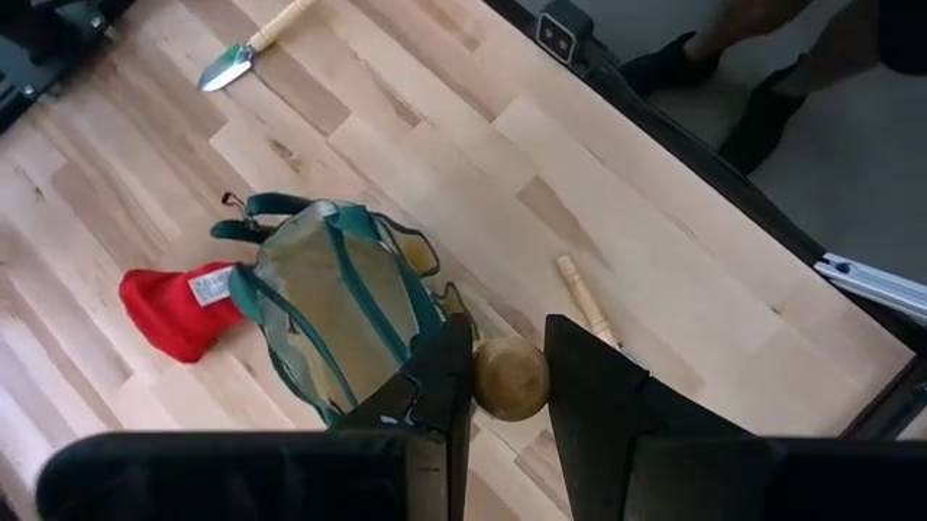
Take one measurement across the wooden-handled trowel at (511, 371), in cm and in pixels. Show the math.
Actual size: about 1.7 cm
Opposite edges: (511, 336), (511, 421)
Apparent size = 421 - 336 = 85 px
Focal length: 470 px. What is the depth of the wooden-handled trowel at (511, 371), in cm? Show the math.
Distance from the camera = focal length * actual size / apparent size = 470 * 1.7 / 85 = 9.4 cm
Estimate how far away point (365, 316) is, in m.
0.336
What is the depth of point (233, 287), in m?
0.330
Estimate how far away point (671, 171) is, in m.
0.454
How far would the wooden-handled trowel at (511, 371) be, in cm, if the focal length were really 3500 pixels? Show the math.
Distance from the camera = focal length * actual size / apparent size = 3500 * 1.7 / 85 = 70.0 cm
